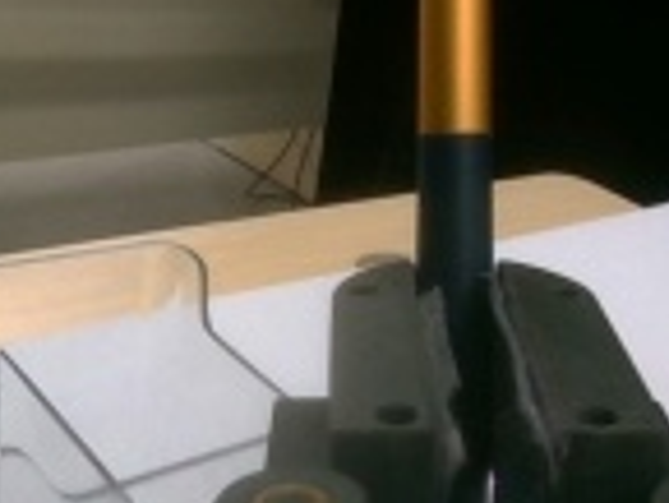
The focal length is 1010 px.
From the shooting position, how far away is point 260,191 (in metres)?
2.24

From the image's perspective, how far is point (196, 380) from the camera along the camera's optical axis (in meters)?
0.23

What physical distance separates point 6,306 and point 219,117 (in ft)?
5.64

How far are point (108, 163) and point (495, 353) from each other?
2020mm

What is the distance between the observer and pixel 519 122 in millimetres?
1682

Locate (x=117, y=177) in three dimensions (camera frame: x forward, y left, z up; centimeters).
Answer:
(204.6, 43.8, 14.8)

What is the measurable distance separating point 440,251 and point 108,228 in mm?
1934

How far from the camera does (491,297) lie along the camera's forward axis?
91mm

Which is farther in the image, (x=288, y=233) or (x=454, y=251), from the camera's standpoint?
(x=288, y=233)

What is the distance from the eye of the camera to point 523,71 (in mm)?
1649

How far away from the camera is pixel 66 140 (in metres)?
1.70

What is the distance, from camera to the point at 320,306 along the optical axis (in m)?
0.44

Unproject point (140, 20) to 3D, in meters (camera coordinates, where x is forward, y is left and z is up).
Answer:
(1.698, 0.323, 0.385)

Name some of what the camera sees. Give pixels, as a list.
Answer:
- brush [445, 34]

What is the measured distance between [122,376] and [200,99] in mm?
1661

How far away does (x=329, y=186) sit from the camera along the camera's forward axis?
1.59m
